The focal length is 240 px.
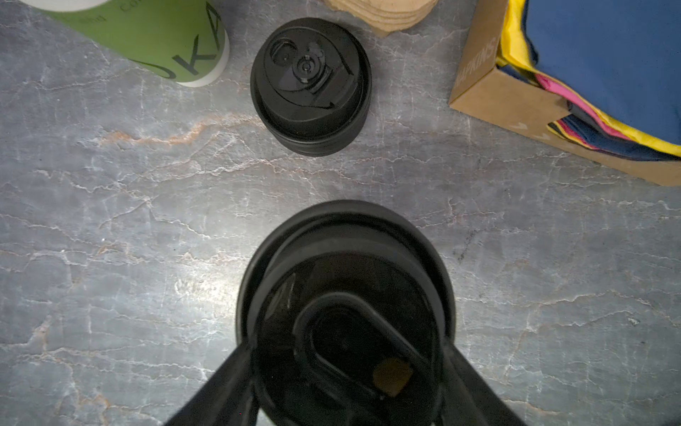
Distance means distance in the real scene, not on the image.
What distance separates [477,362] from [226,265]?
0.23 m

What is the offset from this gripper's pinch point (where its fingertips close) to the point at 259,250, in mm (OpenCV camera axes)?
(-33, -33, 3)

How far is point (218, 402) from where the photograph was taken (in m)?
0.06

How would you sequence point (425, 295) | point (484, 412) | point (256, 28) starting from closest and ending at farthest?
point (484, 412) → point (425, 295) → point (256, 28)

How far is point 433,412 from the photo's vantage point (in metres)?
0.08

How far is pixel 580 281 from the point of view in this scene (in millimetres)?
211

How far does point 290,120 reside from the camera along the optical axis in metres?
0.16

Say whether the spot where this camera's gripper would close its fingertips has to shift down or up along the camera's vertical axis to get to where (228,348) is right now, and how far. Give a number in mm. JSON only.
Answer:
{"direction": "down", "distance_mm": 63}

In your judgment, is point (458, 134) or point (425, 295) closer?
point (425, 295)

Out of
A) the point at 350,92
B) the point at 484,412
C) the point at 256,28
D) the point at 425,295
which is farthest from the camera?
the point at 256,28

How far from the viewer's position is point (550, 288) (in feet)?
0.69

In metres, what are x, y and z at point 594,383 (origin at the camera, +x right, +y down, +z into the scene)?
(0.223, 0.149, 0.213)

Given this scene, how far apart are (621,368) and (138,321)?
1.387ft

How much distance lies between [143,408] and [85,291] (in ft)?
0.34

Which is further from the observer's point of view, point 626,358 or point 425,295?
point 626,358

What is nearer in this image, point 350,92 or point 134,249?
point 350,92

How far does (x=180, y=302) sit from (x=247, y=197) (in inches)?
3.95

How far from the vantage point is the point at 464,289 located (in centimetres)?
20.7

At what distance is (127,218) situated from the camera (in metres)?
0.20

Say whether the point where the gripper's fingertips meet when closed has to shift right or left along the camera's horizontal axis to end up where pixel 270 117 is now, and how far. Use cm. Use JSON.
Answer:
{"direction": "left", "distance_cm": 5.2}

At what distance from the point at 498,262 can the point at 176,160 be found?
0.28 m

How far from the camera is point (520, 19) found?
14.9cm

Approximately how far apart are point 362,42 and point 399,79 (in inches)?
1.66

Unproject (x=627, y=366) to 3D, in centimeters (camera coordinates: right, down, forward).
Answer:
(25.4, 13.5, 21.4)

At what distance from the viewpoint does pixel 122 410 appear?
201 millimetres

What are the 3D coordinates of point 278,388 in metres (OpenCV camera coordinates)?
(-0.023, 0.061, 0.085)

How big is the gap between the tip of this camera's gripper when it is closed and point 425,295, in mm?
38
